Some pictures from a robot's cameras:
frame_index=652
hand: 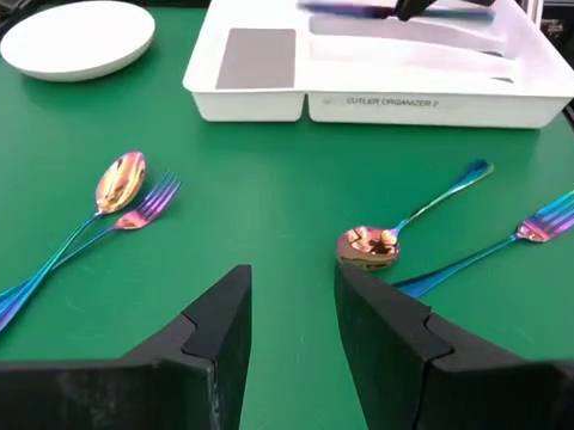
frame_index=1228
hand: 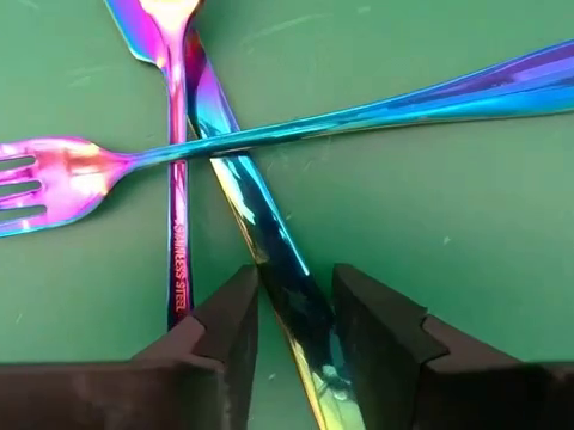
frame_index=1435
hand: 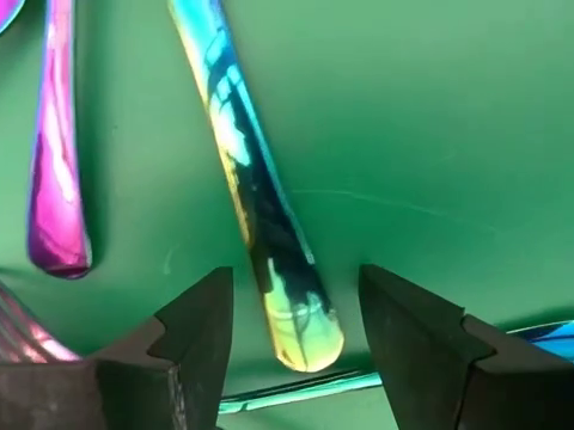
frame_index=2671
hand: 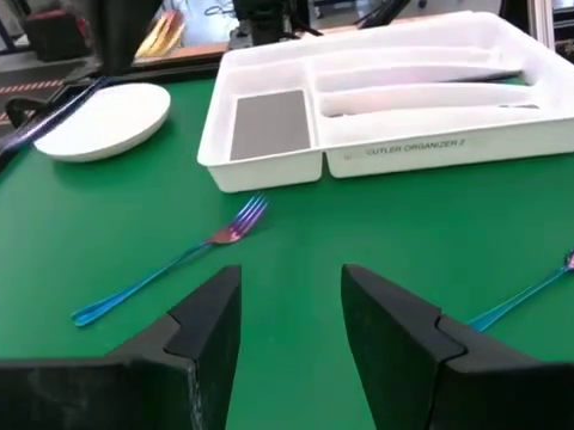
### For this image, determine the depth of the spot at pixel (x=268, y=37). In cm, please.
62.0

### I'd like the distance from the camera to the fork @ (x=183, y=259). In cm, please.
35.9

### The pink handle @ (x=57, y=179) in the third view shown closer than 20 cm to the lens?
yes

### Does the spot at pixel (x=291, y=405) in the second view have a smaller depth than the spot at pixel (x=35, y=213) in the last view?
yes

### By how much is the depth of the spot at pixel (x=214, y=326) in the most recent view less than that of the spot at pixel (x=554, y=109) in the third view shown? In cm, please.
3.6

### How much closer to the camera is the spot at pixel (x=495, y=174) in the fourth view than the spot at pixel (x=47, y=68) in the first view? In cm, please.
6.3

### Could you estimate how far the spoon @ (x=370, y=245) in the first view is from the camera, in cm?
30.6

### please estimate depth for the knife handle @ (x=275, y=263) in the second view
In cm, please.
10.4

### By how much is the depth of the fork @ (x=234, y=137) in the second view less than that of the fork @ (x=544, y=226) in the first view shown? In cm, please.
24.9

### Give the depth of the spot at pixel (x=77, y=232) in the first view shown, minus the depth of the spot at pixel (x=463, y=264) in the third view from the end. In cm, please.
21.2

